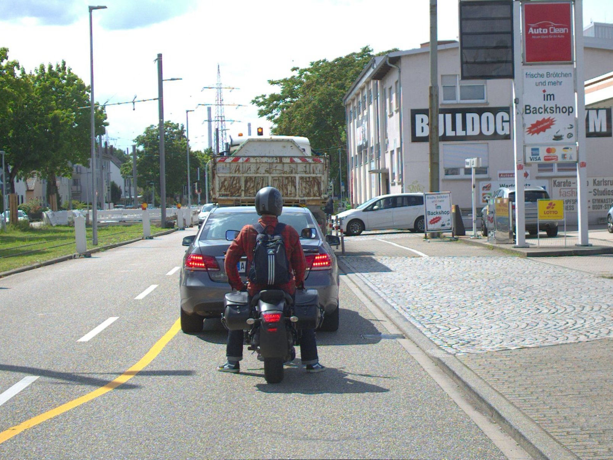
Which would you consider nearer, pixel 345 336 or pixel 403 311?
pixel 345 336

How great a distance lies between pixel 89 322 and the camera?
56.2ft

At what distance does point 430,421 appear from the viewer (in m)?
9.32

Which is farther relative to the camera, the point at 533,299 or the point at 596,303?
the point at 533,299

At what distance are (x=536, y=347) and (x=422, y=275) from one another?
12297 mm

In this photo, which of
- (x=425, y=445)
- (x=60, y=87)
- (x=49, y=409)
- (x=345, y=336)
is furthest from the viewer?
(x=60, y=87)

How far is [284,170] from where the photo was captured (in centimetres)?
2803

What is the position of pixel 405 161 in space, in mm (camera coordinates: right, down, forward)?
(4692, -3219, 62335)

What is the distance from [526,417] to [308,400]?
2036mm

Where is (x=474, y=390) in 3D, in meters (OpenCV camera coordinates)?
(1.34, 1.27, 10.48)

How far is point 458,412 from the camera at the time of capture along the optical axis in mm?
9709

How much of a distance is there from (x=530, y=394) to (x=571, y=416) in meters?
1.04

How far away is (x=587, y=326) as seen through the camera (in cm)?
1478

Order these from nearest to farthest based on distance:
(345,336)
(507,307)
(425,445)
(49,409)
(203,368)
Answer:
(425,445), (49,409), (203,368), (345,336), (507,307)

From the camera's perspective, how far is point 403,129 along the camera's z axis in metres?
61.2

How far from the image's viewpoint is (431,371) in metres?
12.0

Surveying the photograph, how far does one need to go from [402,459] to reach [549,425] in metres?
1.20

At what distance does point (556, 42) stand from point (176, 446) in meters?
25.2

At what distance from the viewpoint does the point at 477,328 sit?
15280 mm

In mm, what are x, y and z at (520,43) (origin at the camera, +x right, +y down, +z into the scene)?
(5214, -4510, 31934)

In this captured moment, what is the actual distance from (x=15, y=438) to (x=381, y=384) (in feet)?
11.7

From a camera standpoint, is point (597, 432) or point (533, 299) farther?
point (533, 299)

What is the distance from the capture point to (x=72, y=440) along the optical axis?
8.50 metres
